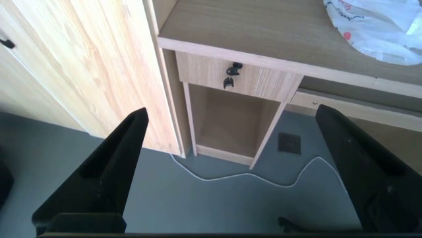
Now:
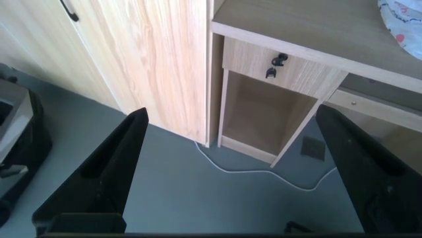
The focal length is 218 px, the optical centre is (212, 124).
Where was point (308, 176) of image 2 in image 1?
[287, 172]
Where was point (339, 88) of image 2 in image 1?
[298, 90]
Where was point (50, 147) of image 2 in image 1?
[12, 182]
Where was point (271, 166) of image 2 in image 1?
[250, 168]
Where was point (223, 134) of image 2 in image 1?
[197, 143]
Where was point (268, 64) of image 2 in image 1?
[224, 74]
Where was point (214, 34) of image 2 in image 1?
[163, 49]
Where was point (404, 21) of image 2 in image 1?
[349, 19]
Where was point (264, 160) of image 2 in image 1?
[242, 163]
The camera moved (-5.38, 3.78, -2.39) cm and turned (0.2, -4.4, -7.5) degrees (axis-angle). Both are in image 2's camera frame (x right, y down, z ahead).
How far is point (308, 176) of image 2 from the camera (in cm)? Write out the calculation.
Match in image 1: (287, 172)
Lens distortion: small
Corrected for the turn = (287, 172) rotated by (-0.2, 4.4, 7.5) degrees = (299, 185)
Disparity in x = 299 − 308 = -9 px, too small to triangulate
Estimated depth ≈ 104.1 cm
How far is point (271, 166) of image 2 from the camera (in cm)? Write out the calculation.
Match in image 1: (250, 168)
Lens distortion: small
Corrected for the turn = (250, 168) rotated by (-0.2, 4.4, 7.5) degrees = (261, 175)
Disparity in x = 261 − 271 = -10 px
Pixels from centre = 261 − 212 = 49 px
Depth = (focal length × move right − pixels from centre × move ahead) / disparity = (218 × (-5.38) − 49 × (-2.39)) / (-10) = (-1172.84 − (-117.11)) / (-10) = -1055.73 / (-10) = 105.6 cm
